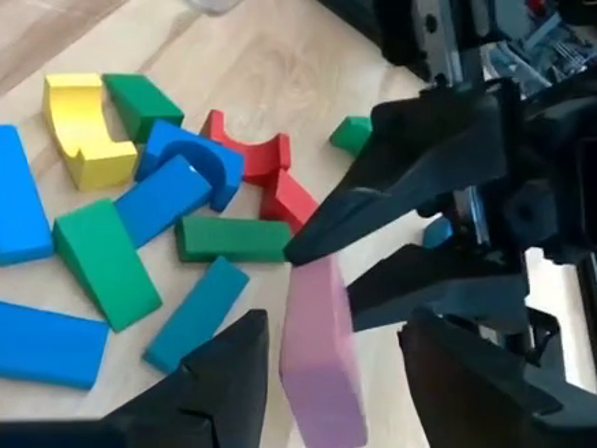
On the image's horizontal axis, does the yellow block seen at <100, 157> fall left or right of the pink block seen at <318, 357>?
Left.
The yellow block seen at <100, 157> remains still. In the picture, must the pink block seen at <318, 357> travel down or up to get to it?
Up.
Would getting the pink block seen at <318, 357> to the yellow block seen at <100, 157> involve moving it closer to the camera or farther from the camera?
Farther.
